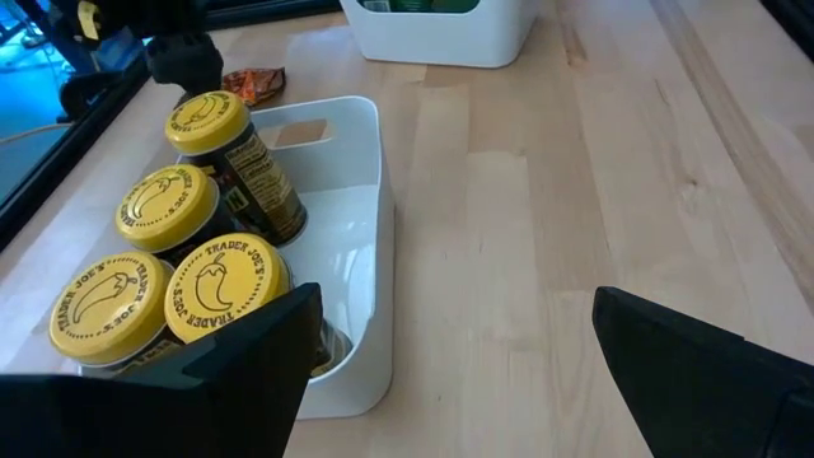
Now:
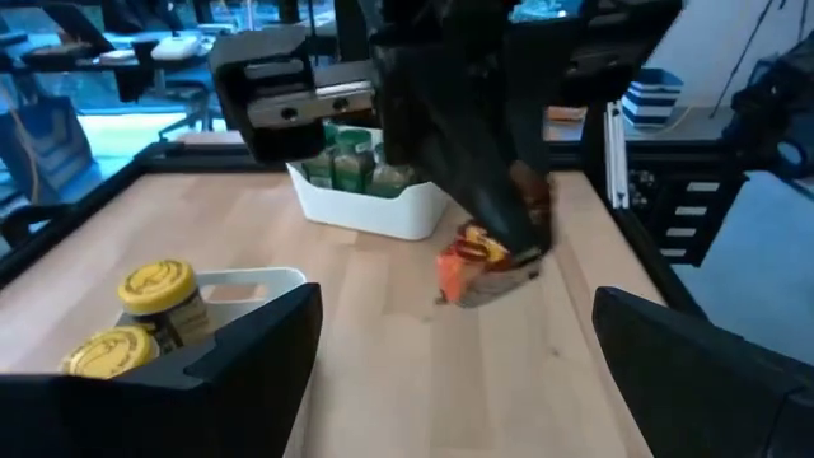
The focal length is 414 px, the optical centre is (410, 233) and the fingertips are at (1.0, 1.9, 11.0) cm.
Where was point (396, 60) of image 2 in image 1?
out of view
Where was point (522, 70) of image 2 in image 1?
out of view
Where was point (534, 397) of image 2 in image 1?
[668, 233]
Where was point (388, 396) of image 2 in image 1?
[484, 238]
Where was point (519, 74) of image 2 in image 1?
out of view
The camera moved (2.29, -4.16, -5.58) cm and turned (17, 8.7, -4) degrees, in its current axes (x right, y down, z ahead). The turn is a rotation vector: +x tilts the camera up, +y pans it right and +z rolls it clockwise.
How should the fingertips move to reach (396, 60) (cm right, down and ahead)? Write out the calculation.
Same point in image 1: out of view, so can't triangulate
Depth by eye ≈ 13.4 cm
Right of the camera = (x - centre x) × depth / focal length = (396 - 410) × 13.4 / 414 = -0.5 cm
Down from the camera = (y - centre y) × depth / focal length = (60 - 233) × 13.4 / 414 = -5.6 cm
From the fingertips = (right, down, depth) - fingertips = (-0.5, -5.6, 13.4) - (1.0, 1.9, 11.0) = (-1.5, -7.5, 2.4) cm
Would closing now pinch that exact spot? no
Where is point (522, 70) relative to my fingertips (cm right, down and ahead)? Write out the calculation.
Same point in image 1: out of view, so can't triangulate
Depth by eye ≈ 14.4 cm
Right of the camera = (x - centre x) × depth / focal length = (522 - 410) × 14.4 / 414 = 3.9 cm
Down from the camera = (y - centre y) × depth / focal length = (70 - 233) × 14.4 / 414 = -5.7 cm
From the fingertips = (right, down, depth) - fingertips = (3.9, -5.7, 14.4) - (1.0, 1.9, 11.0) = (2.9, -7.6, 3.4) cm
Would closing now pinch that exact spot? no
